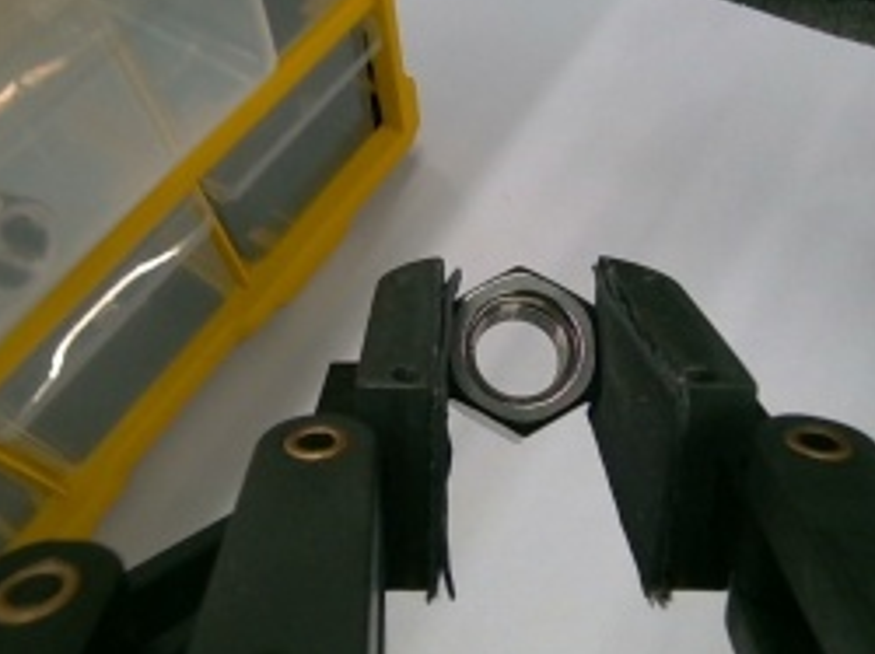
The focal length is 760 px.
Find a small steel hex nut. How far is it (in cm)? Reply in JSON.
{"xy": [519, 299], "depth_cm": 9.7}
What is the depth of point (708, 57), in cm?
46.1
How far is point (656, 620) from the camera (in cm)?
30.3
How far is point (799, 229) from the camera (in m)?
0.394
